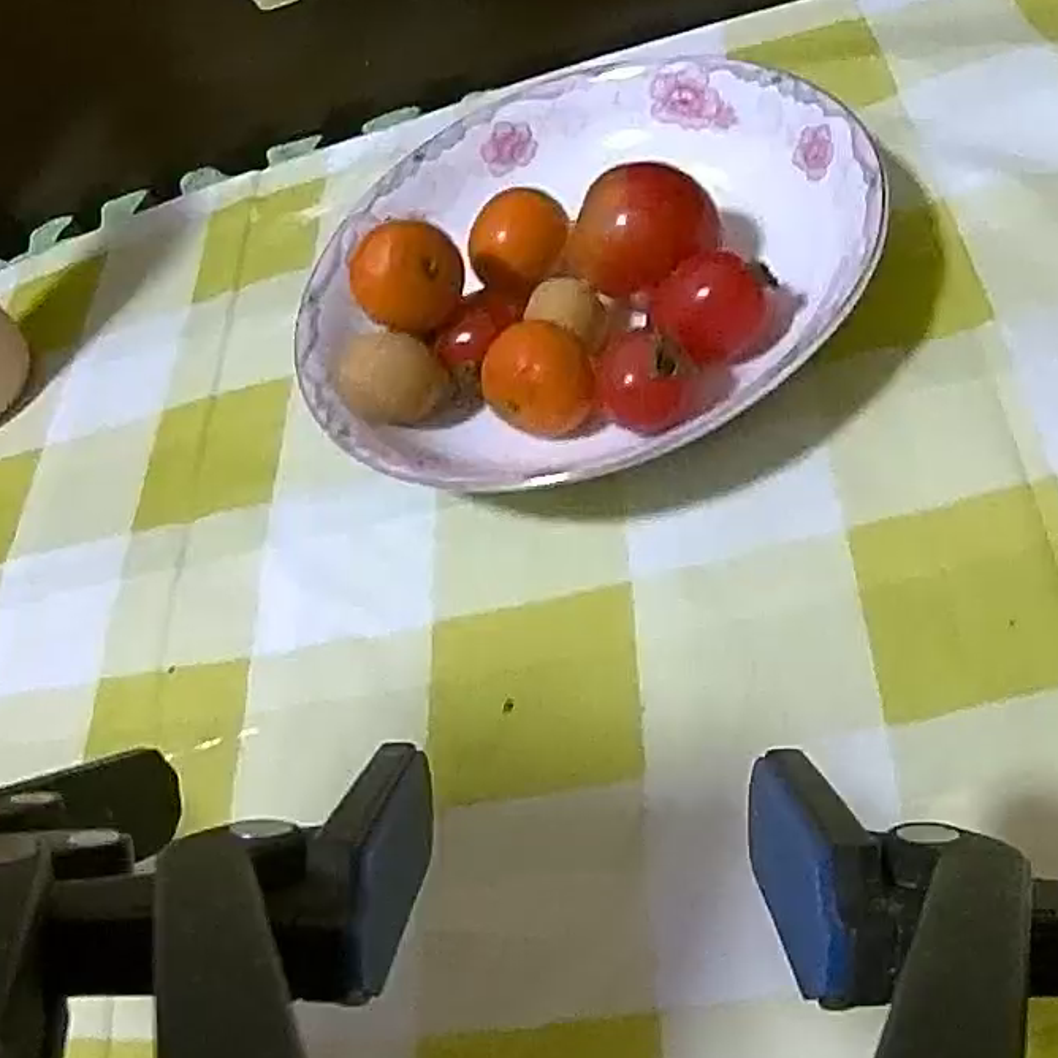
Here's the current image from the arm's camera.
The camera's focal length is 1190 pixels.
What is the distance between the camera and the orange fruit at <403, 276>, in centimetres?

around 32.4 centimetres

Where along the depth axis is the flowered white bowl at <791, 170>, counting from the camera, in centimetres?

around 35.7 centimetres

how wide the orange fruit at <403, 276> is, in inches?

around 1.3 inches

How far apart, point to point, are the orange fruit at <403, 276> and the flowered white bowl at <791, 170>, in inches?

around 5.0 inches

